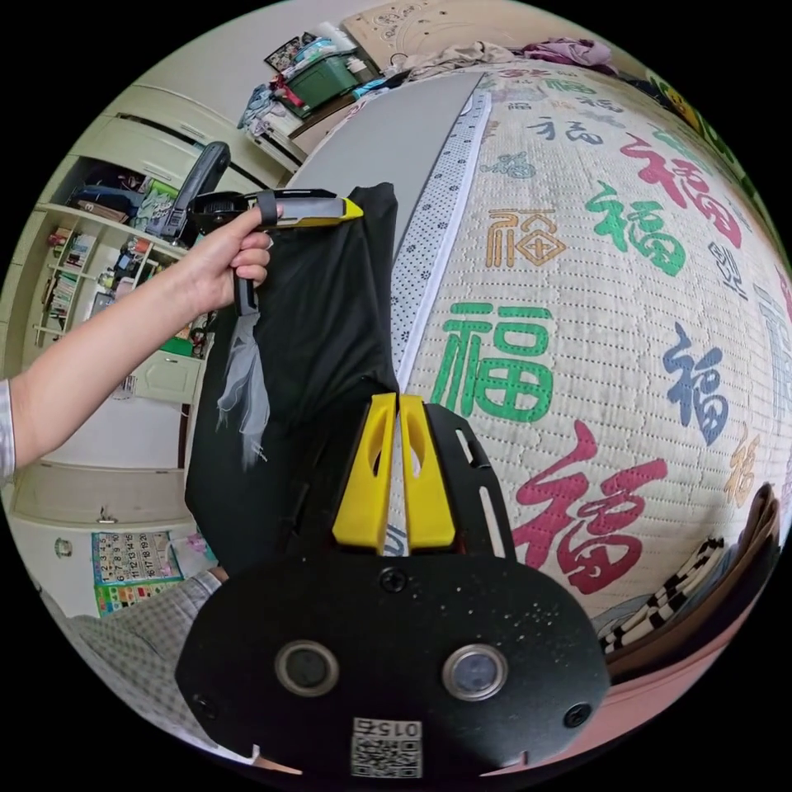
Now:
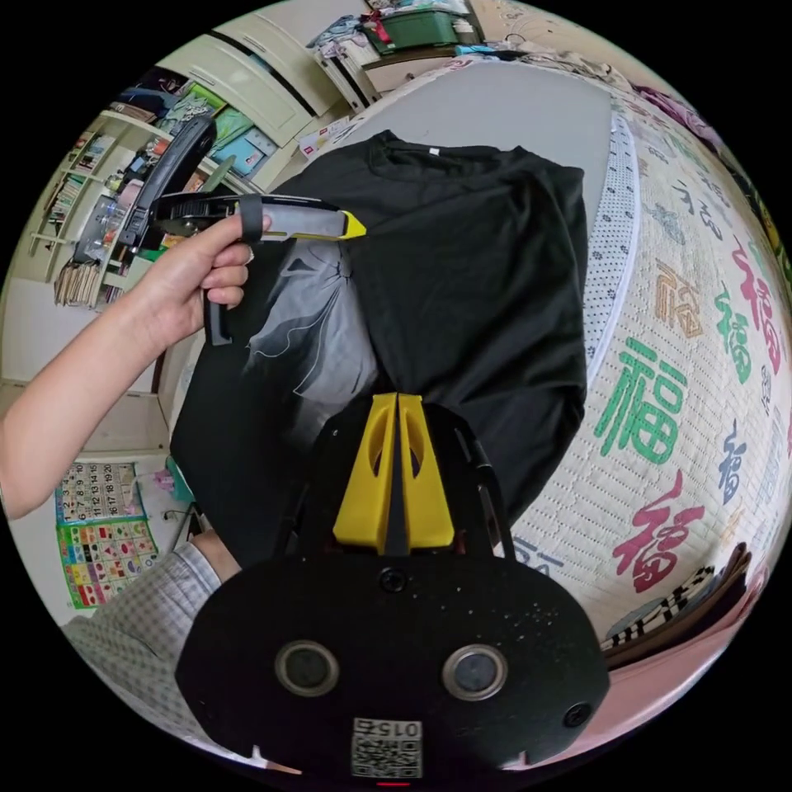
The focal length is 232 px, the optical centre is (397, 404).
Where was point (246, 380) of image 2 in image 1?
[219, 434]
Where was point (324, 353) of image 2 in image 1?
[251, 402]
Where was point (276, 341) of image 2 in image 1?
[230, 401]
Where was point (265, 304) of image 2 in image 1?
[224, 376]
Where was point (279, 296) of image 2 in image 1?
[230, 369]
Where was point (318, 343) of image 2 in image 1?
[248, 397]
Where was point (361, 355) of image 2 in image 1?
[267, 398]
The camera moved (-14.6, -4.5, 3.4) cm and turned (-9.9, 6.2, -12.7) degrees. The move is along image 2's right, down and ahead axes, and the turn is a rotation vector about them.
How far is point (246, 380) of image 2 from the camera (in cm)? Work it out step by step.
In image 1: (219, 434)
Lens distortion: too large to triangulate
Depth ≈ 26.0 cm
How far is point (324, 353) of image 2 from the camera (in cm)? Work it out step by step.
In image 1: (251, 402)
Lens distortion: too large to triangulate
Depth ≈ 21.6 cm
